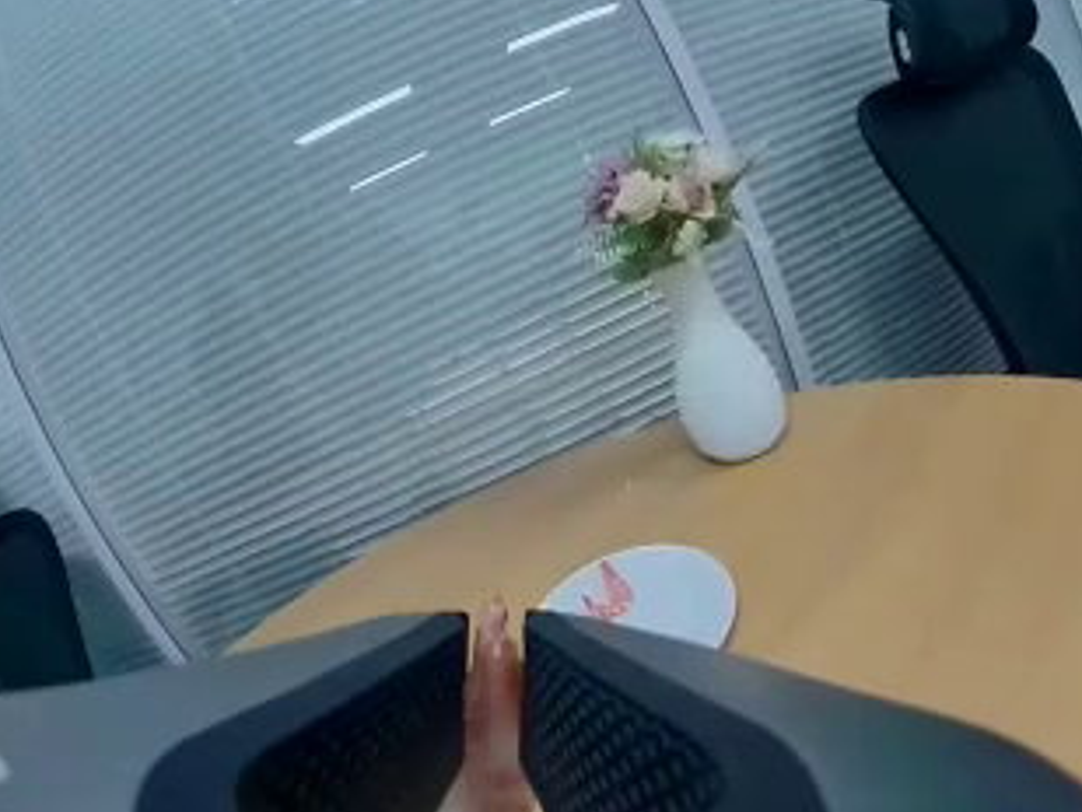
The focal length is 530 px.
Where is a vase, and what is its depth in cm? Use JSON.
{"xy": [726, 386], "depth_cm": 46.7}
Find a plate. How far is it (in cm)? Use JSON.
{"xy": [674, 589], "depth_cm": 34.6}
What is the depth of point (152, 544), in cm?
73.6
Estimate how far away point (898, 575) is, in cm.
26.5
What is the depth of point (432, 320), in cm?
70.6
